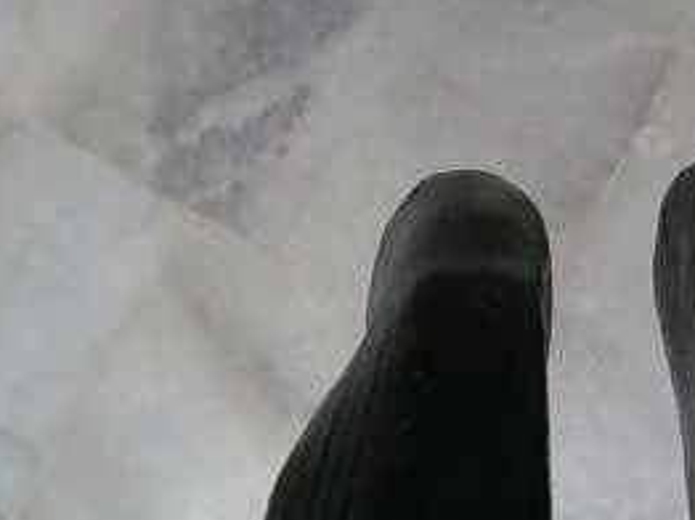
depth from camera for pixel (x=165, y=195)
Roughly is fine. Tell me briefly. Somewhere near 0.80 m.
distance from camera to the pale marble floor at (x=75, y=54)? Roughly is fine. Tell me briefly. Roughly 0.80 m.
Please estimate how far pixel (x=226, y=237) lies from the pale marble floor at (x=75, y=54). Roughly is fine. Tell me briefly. Straight line: 0.17 m.
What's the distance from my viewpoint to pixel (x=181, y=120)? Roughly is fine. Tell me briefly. Around 0.78 m.
